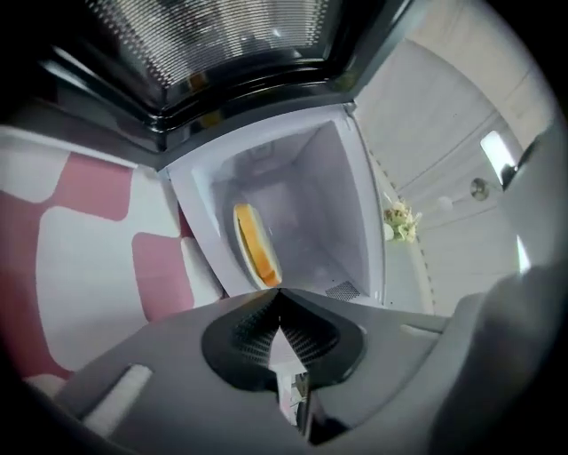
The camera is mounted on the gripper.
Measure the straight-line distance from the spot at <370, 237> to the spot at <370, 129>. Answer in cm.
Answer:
272.6 cm
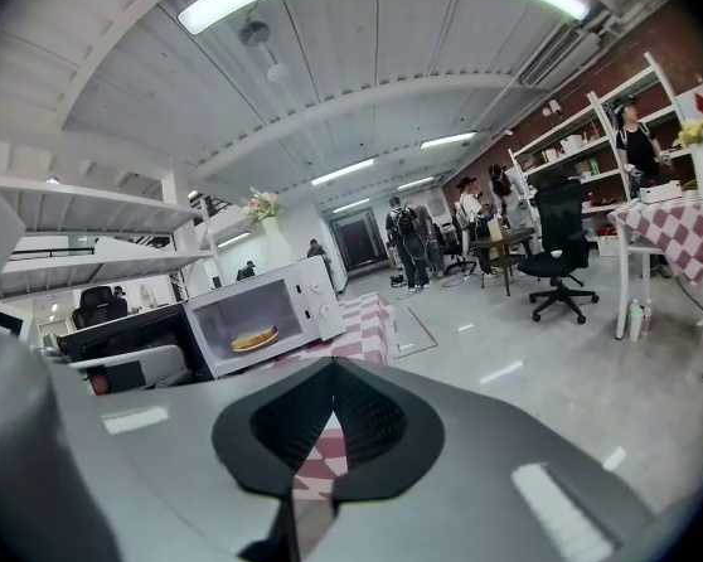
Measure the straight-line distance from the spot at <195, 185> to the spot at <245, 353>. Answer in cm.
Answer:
301.9 cm
